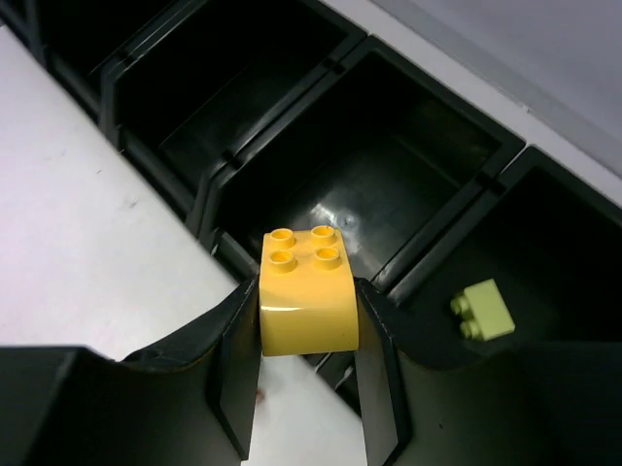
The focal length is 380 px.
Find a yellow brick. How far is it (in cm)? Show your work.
Pixel: (307, 298)
Opposite edges: (259, 293), (353, 288)
Size in the image = √((353 - 259)² + (293 - 288)²) = 94 px
Actual size ≈ 3.0 cm
Depth = focal length × actual size / size in the image = 380 × 3.0 / 94 = 12.1 cm
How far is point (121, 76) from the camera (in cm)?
26.6
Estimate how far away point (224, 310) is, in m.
0.11
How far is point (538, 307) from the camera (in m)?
0.26
